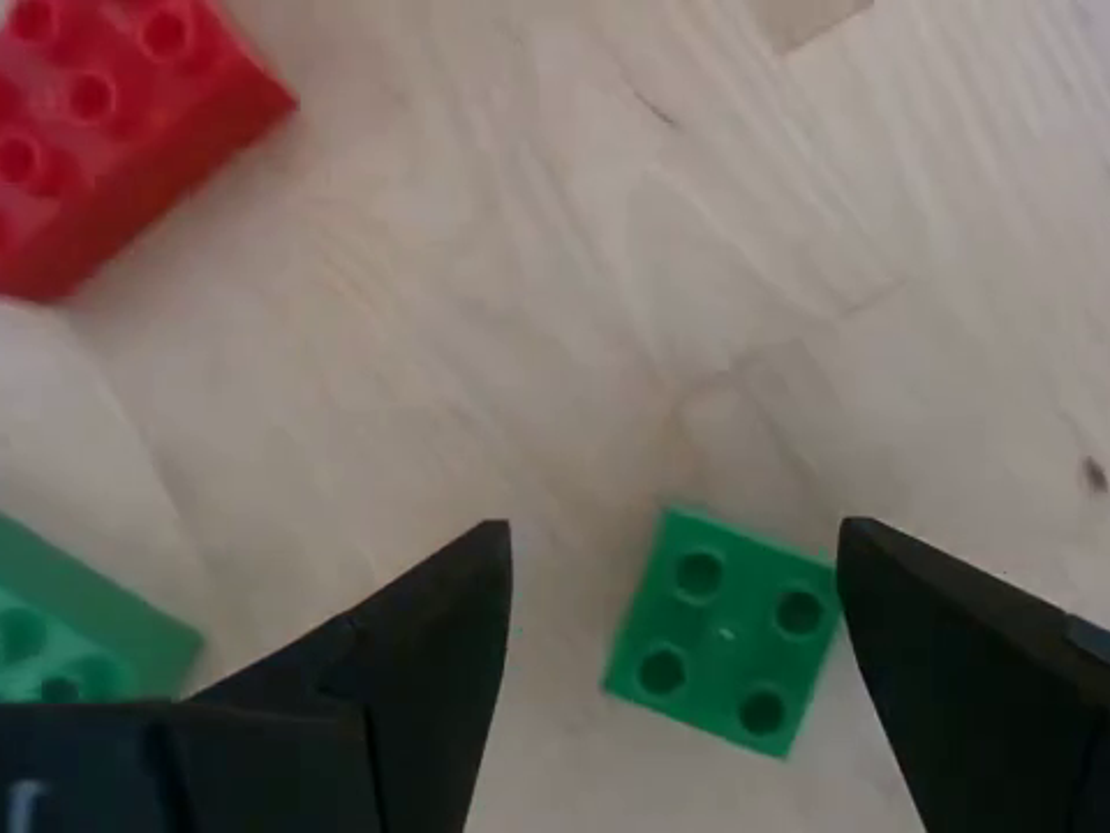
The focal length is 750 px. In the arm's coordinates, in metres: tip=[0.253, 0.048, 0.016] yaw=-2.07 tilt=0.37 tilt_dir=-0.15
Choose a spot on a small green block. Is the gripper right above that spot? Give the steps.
Small green block: at (729, 630)
Where the gripper would land: (676, 538)
Gap right in the picture ≈ 0.008 m
Gap up in the picture ≈ -0.014 m
Picture right, in the arm's axes = (cos(yaw), sin(yaw)) = (cos(-2.07), sin(-2.07)) = (-0.479, -0.878)
Picture up, in the arm's axes = (-sin(yaw), cos(yaw)) = (0.878, -0.479)
Move = gap right × picture right + gap up × picture up = 0.008 × (-0.479, -0.878) + (-0.014) × (0.878, -0.479) = (-0.016, 0.000) m
Target = tip + move = (0.253, 0.048) + (-0.016, 0.000) = (0.237, 0.048) m
Length of the move = √((-0.016)² + 0.000²) = 0.016 m
Lined up (within 0.02 m)? 0.016 < 0.02, so yes
